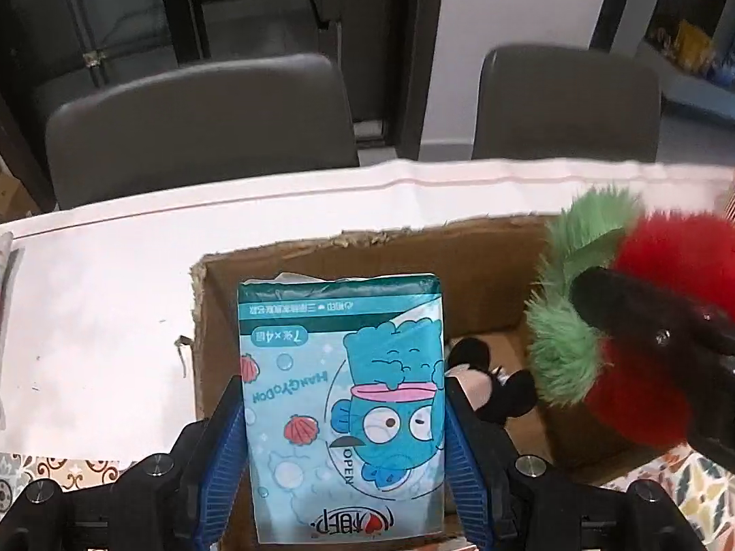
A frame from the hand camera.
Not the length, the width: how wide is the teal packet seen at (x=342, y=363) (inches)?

It measures about 1.9 in.

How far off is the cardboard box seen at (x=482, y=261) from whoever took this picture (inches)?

About 9.6 in.

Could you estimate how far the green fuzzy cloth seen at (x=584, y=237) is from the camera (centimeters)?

Depth: 11.2 cm.

